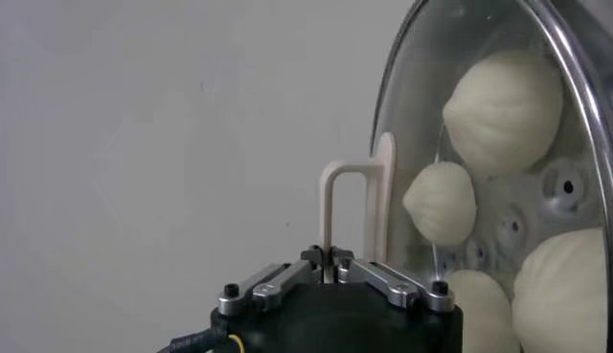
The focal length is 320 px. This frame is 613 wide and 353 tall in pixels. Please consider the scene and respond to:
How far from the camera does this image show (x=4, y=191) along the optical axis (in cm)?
52.2

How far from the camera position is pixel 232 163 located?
51.7 centimetres

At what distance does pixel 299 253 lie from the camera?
54.7 cm

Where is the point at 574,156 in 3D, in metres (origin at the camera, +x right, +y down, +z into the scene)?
(0.147, -0.013, 0.173)

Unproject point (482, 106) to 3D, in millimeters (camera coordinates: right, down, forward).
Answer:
(108, -45, 195)

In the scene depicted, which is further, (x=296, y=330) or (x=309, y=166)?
(x=309, y=166)

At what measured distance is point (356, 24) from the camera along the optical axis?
491 millimetres

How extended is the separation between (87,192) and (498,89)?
0.595 m

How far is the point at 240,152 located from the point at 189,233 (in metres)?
0.166

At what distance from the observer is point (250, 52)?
492 millimetres

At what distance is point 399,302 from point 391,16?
0.473m

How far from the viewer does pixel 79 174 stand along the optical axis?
1.698 ft

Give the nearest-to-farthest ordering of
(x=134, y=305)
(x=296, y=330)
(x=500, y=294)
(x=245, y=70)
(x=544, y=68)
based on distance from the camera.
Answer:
(x=296, y=330)
(x=544, y=68)
(x=500, y=294)
(x=245, y=70)
(x=134, y=305)

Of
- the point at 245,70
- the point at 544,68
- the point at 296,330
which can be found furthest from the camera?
the point at 245,70

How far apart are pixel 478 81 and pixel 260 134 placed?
0.365 m

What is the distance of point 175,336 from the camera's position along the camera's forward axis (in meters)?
0.567

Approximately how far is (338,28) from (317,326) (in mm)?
466

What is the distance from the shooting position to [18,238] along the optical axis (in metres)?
0.535

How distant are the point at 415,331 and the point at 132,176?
51.2 cm

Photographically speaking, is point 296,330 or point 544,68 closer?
point 296,330

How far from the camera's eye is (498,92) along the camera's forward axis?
0.622 feet

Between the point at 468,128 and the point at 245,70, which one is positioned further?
the point at 245,70

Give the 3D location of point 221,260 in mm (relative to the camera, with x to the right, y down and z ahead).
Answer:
(-152, 140, 545)
